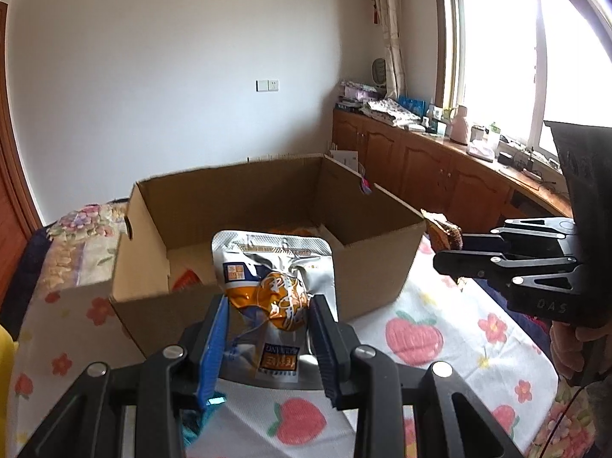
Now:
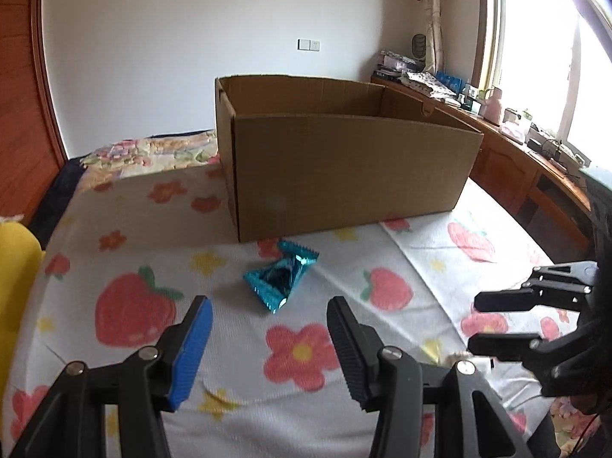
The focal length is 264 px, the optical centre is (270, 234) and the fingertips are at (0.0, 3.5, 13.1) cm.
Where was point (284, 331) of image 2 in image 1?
out of view
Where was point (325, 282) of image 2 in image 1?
[235, 419]
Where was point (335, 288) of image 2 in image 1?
[243, 425]
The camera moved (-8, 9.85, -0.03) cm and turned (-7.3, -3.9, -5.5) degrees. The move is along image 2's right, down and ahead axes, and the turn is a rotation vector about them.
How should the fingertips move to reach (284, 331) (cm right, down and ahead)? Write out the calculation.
In image 1: out of view, so can't triangulate
Depth ≈ 18.2 cm
Right of the camera ≈ 1.0 cm
Down from the camera ≈ 7.1 cm
From the fingertips = (right, down, depth) − fingertips = (1.0, 7.1, 18.2) − (0.0, 3.5, 13.1) = (1.0, 3.6, 5.1) cm
Between the fingers? no
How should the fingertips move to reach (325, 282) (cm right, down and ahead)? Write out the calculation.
In image 1: (235, 419)
Lens distortion: too large to triangulate
Depth ≈ 21.9 cm
Right of the camera ≈ 4.7 cm
Down from the camera ≈ 4.1 cm
From the fingertips = (right, down, depth) − fingertips = (4.7, 4.1, 21.9) − (0.0, 3.5, 13.1) = (4.7, 0.6, 8.8) cm
Between the fingers? no
